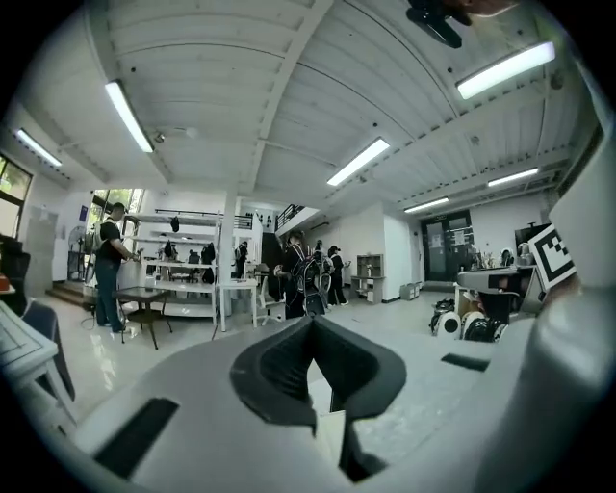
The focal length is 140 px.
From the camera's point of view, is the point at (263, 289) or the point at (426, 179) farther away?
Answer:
the point at (426, 179)
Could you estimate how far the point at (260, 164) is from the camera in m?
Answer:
roughly 2.43 metres
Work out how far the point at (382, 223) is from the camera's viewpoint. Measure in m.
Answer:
roughly 3.76 metres
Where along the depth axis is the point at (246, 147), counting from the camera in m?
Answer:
roughly 1.97 metres
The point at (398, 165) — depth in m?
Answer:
roughly 2.03 metres
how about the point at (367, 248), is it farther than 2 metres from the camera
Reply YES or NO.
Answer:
YES
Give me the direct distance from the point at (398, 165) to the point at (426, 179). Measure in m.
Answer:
roughly 1.39 metres
